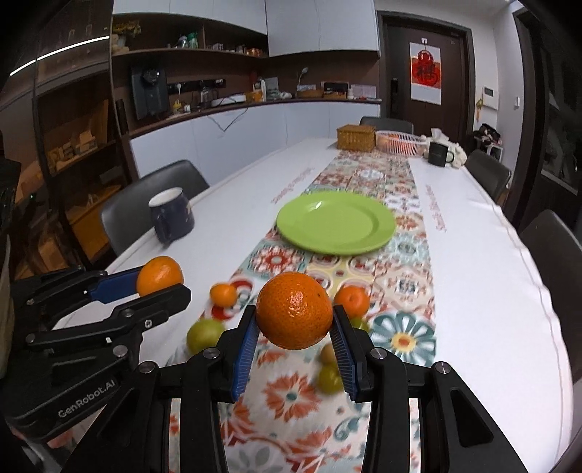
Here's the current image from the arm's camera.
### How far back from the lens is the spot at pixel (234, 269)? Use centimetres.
About 33.7 centimetres

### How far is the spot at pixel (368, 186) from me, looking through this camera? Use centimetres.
About 56.1 centimetres

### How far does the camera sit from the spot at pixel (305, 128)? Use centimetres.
About 190.2 centimetres

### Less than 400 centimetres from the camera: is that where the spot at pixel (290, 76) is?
Yes

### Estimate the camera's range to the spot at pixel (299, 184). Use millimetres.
About 589 millimetres

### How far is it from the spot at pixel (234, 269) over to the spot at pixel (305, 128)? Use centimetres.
About 196.9 centimetres

